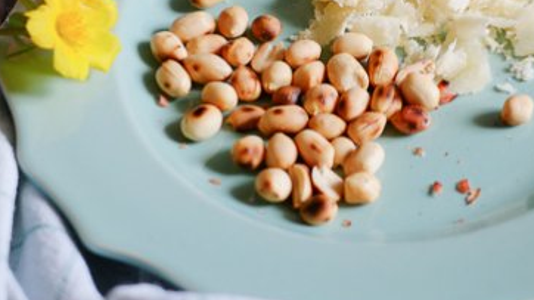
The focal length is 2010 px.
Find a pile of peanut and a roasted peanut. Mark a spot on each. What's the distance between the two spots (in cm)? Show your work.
Pile of peanut: pixel (292, 99), depth ≈ 57.5 cm
Roasted peanut: pixel (300, 183), depth ≈ 55.2 cm
Gap in the image plane ≈ 2.2 cm
Depth gap = 57.5 − 55.2 = 2.3 cm
Distance = √(gap in the image plane² + depth gap²) = √(2.2² + 2.3²) = 3.2 cm
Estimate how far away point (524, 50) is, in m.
0.589
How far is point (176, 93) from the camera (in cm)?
58.1
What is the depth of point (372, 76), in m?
0.579
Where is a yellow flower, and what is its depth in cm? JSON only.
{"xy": [74, 24], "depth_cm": 56.8}
